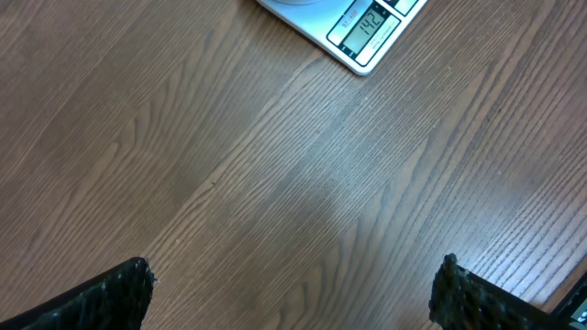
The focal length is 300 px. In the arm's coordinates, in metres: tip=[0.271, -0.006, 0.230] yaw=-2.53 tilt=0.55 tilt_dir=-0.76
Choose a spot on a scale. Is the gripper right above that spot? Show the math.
Scale: at (355, 27)
Going straight down, the gripper lands at: (318, 214)
Error right in the picture: about 0.040 m
Error up in the picture: about 0.207 m
Picture right, in the arm's axes = (cos(yaw), sin(yaw)) = (cos(-2.53), sin(-2.53)) = (-0.819, -0.574)
Picture up, in the arm's axes = (-sin(yaw), cos(yaw)) = (0.574, -0.819)
Move = error right * picture right + error up * picture up = 0.040 * (-0.819, -0.574) + 0.207 * (0.574, -0.819) = (0.086, -0.192) m
New position = tip + move = (0.271, -0.006) + (0.086, -0.192) = (0.357, -0.198) m
Distance to move = sqrt(0.086^2 + (-0.192)^2) = 0.210 m
Lined up (within 0.02 m)? 0.210 >= 0.02, so no
